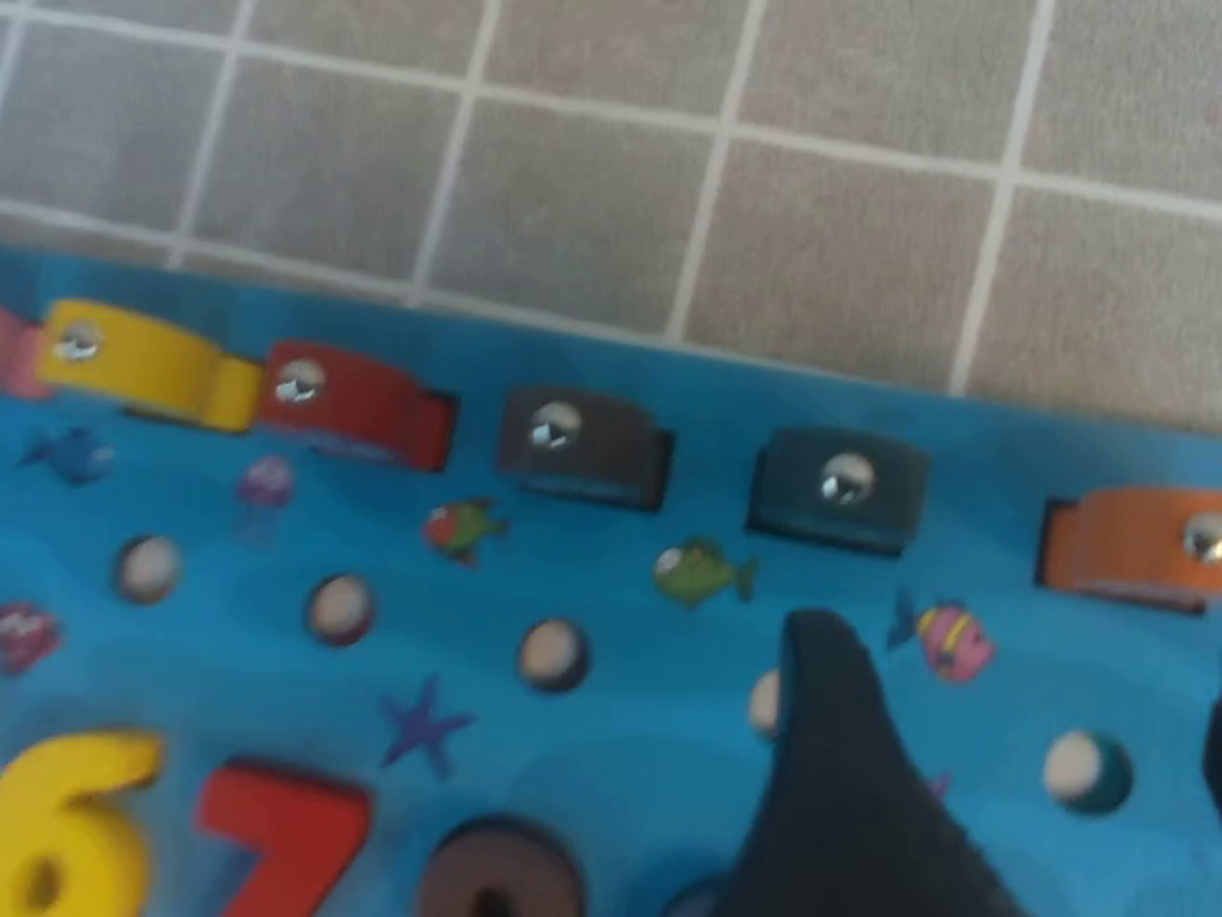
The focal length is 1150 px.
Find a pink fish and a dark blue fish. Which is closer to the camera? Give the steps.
Pink fish: pixel (957, 644), depth ≈ 18.0 cm
Dark blue fish: pixel (79, 457), depth ≈ 21.1 cm
Comparison: 18.0 < 21.1
Closer to the camera: pink fish
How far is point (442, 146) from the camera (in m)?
0.215
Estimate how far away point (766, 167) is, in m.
0.204
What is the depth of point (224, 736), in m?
0.198
